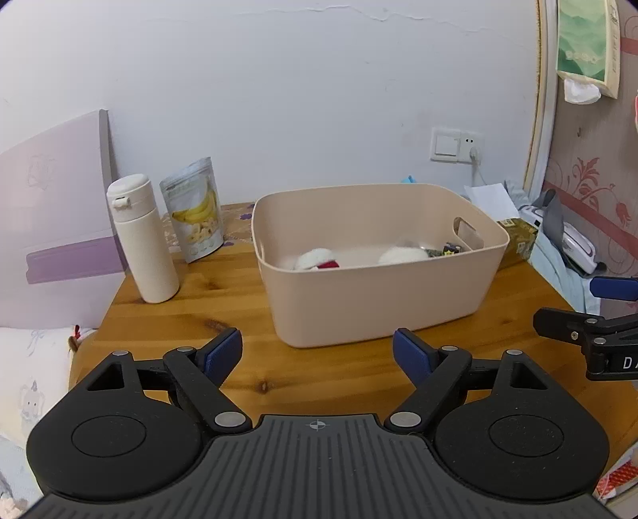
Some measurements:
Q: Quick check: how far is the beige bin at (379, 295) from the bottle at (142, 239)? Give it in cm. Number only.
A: 29.2
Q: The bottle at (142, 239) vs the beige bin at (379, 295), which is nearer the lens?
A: beige bin
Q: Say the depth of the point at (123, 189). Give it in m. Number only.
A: 0.294
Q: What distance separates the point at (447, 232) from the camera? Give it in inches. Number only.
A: 17.2
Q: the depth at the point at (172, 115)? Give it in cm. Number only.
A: 54.0
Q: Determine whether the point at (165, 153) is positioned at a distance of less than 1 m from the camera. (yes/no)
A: yes
